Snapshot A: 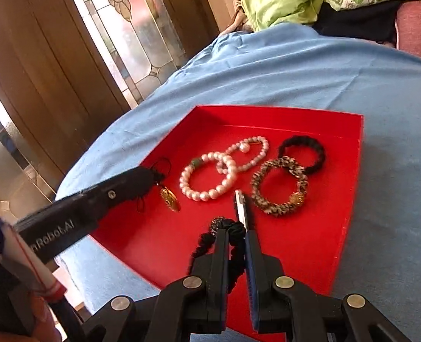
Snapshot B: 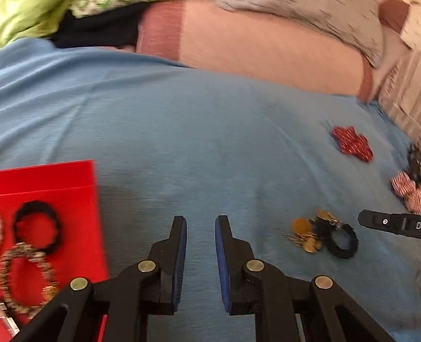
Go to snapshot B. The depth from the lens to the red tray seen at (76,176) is 18.8 cm.
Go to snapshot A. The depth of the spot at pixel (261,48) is 55.9 cm.
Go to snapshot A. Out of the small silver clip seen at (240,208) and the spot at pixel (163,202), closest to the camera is the small silver clip seen at (240,208).
